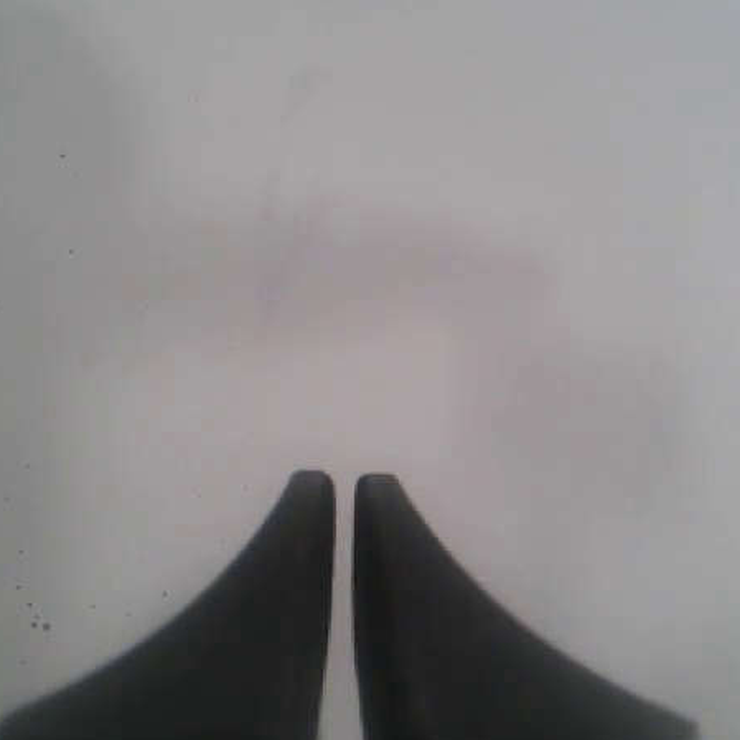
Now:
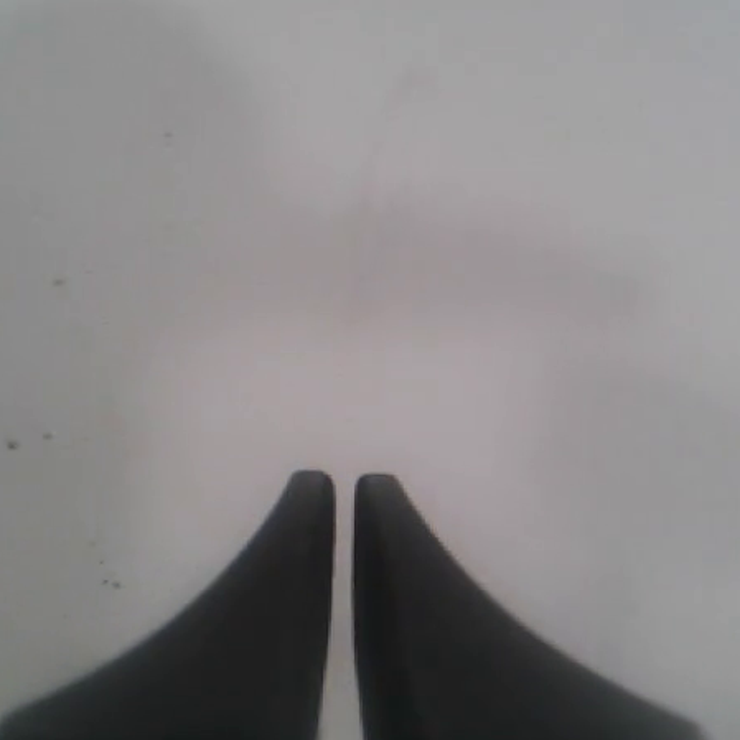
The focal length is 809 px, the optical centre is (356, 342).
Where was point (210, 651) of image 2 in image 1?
on the gripper
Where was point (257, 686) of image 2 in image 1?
on the gripper
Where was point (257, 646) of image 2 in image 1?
on the gripper
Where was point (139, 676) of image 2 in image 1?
on the gripper
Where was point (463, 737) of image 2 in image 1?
on the gripper
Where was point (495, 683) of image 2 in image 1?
on the gripper
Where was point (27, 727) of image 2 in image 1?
on the gripper
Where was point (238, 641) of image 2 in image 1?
on the gripper
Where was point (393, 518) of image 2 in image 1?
on the gripper
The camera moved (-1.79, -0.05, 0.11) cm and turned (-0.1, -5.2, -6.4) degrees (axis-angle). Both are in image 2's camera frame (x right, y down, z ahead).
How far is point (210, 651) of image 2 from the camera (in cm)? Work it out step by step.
In image 1: it moves with the camera, so can't triangulate
Estimated depth ≈ 6.8 cm
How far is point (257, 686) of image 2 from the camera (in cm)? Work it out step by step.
In image 1: it moves with the camera, so can't triangulate
Estimated depth ≈ 6.3 cm
